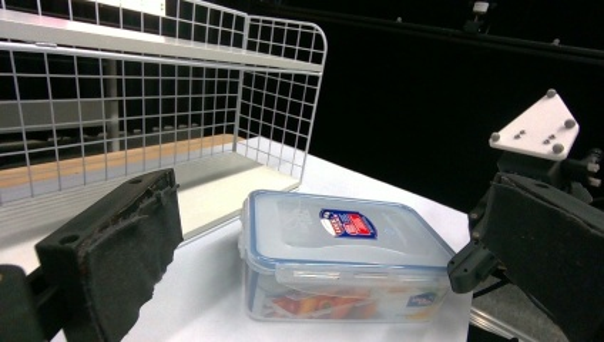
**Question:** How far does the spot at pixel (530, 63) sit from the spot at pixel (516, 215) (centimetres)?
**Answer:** 112.6

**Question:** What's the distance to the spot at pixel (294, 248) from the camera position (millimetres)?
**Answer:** 248

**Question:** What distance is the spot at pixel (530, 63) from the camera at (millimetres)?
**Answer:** 933

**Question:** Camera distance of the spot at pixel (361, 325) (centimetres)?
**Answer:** 27.3

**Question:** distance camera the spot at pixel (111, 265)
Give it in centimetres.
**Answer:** 6.1

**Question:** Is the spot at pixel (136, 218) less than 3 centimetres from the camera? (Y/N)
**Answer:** N.

